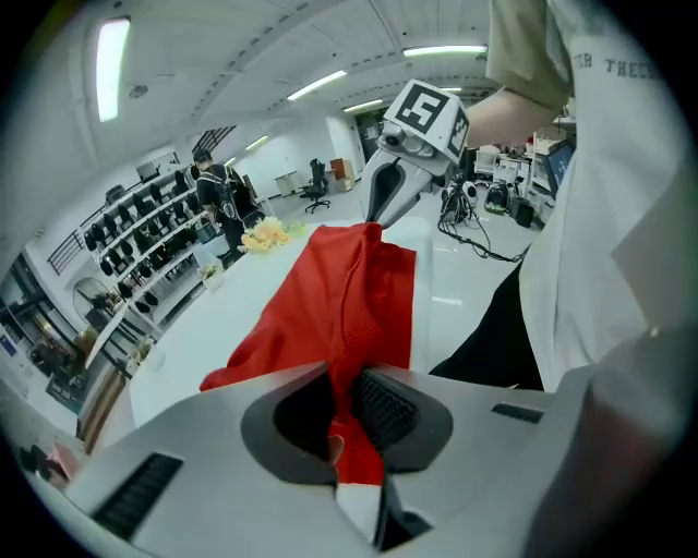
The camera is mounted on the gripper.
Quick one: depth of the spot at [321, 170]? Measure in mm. 3177 millimeters.
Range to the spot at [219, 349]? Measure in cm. The depth is 25 centimeters.
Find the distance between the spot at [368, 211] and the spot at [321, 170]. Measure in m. Looks like 3.78 meters.
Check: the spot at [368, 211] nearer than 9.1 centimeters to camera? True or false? False.
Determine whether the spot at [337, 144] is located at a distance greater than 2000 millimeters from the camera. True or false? True.
